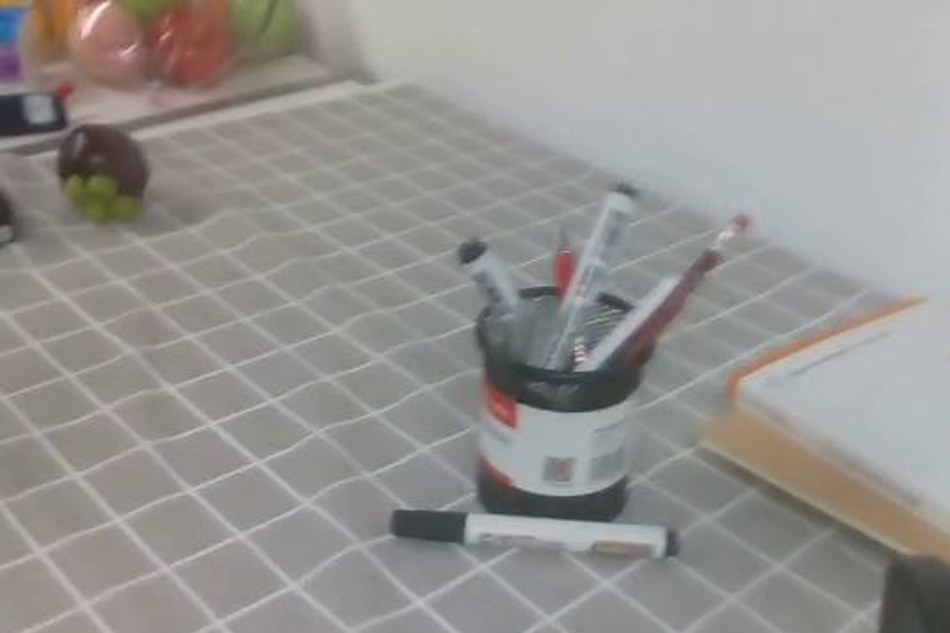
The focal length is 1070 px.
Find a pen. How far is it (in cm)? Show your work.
Pixel: (534, 532)
Edges: (390, 523), (677, 544)
Size in pixels = √((677 - 390)² + (544 - 523)²) = 288 px
Physical size ≈ 14.1 cm
Distance = focal length × physical size / size in pixels = 1070 × 14.1 / 288 = 52.4 cm
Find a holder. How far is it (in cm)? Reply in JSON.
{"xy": [555, 427], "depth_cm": 50.0}
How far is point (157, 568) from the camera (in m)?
0.49
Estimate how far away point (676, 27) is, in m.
0.86
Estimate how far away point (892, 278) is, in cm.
79.6
